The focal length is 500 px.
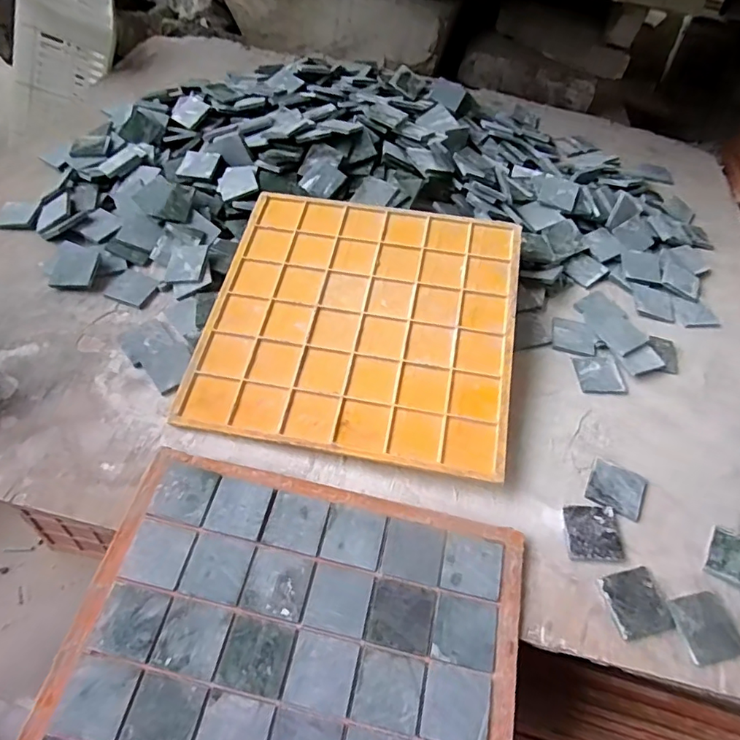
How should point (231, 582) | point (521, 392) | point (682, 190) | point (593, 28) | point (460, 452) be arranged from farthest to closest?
point (593, 28) > point (682, 190) > point (521, 392) > point (460, 452) > point (231, 582)

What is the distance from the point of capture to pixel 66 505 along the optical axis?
1.474 feet

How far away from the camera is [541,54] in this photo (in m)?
0.922

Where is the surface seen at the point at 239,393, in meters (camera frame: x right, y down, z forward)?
(-0.133, 0.024, 0.512)

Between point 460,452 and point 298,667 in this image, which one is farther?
point 460,452

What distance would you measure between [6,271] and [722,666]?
0.797 metres

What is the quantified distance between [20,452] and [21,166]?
41.4 centimetres

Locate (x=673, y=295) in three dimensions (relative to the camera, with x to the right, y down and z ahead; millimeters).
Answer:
(385, -95, 639)

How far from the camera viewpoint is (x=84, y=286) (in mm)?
569

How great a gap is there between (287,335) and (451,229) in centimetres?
23.4

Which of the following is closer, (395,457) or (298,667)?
(298,667)

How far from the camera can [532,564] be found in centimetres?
44.1

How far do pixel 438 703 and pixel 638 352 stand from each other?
0.420 meters

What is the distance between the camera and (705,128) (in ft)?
3.398

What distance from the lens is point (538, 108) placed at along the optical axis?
0.927 meters

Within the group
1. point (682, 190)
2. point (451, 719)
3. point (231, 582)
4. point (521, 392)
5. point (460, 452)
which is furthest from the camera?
point (682, 190)

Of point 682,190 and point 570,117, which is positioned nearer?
point 682,190

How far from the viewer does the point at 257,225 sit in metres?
0.605

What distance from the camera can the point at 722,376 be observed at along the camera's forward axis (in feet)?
1.878

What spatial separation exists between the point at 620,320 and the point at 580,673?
0.387 m

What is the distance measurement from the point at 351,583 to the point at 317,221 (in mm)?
408

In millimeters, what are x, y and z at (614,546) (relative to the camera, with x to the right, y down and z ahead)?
(217, 157, 448)

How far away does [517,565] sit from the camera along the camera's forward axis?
0.429m
